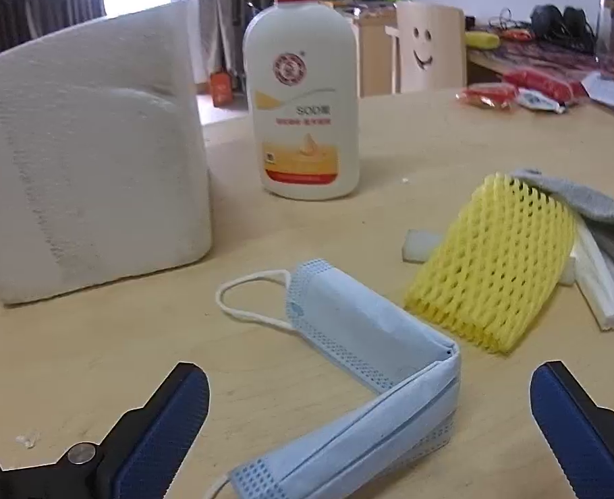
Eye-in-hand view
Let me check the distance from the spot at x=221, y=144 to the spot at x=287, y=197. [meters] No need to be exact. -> 0.15
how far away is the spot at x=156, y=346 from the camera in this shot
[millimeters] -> 213
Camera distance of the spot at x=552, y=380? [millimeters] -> 86
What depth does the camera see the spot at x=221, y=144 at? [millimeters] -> 429
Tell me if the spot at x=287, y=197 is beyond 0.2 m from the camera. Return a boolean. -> True
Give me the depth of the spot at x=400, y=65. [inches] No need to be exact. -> 46
